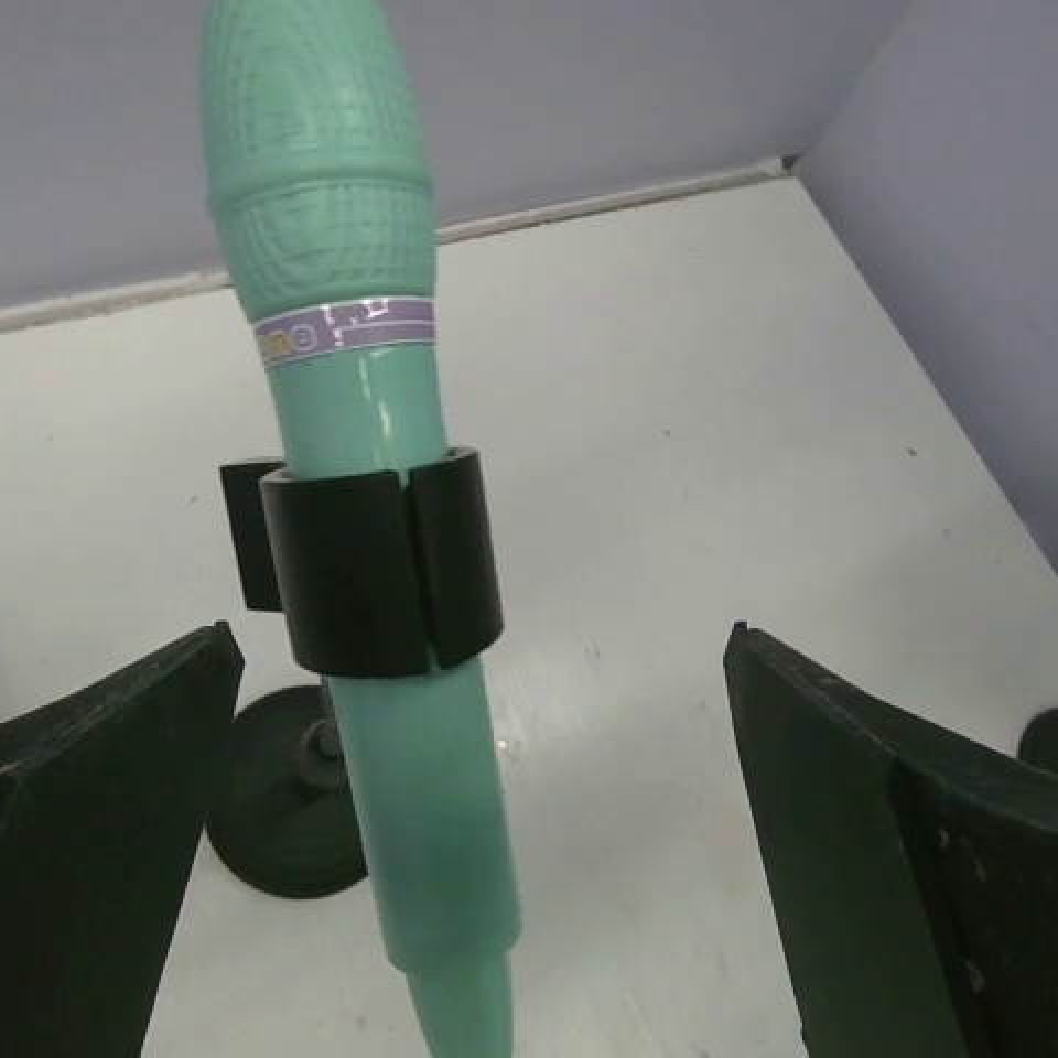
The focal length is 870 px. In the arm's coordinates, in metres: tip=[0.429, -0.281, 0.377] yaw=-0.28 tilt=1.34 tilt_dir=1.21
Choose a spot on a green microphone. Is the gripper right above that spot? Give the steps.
Green microphone: at (314, 137)
Where the gripper would land: (444, 691)
Gap right in the image ≈ -0.038 m
Gap up in the image ≈ 0.087 m
Image right, in the arm's axes = (cos(yaw), sin(yaw)) = (cos(-0.28), sin(-0.28)) = (0.961, -0.276)
Image up, in the arm's axes = (-sin(yaw), cos(yaw)) = (0.276, 0.961)
Move = gap right · image right + gap up · image up = -0.038 · (0.961, -0.276) + 0.087 · (0.276, 0.961) = (-0.013, 0.094) m
New position = tip + move = (0.429, -0.281) + (-0.013, 0.094) = (0.416, -0.187) m
Length of the move = √((-0.013)² + 0.094²) = 0.095 m
Lined up (within 0.02 m)? 0.095 ≥ 0.02, so no
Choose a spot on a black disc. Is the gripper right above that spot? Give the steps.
Black disc: at (283, 827)
Where the gripper would land: (444, 691)
Gap right in the image ≈ -0.014 m
Gap up in the image ≈ 0.013 m (measured in the arm's xy plane; from this camera angle, the point appears below the landing spot)
Image right, in the arm's axes = (cos(yaw), sin(yaw)) = (cos(-0.28), sin(-0.28)) = (0.961, -0.276)
Image up, in the arm's axes = (-sin(yaw), cos(yaw)) = (0.276, 0.961)
Move = gap right · image right + gap up · image up = -0.014 · (0.961, -0.276) + 0.013 · (0.276, 0.961) = (-0.010, 0.016) m
New position = tip + move = (0.429, -0.281) + (-0.010, 0.016) = (0.419, -0.265) m
Length of the move = √((-0.010)² + 0.016²) = 0.019 m
Lined up (within 0.02 m)? 0.019 < 0.02, so yes
